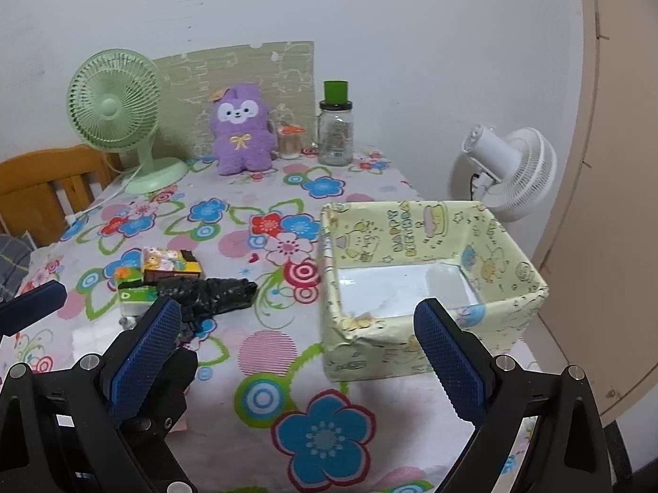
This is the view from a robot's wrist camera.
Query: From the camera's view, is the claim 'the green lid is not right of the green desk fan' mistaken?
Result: yes
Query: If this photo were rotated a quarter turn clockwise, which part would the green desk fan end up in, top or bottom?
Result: top
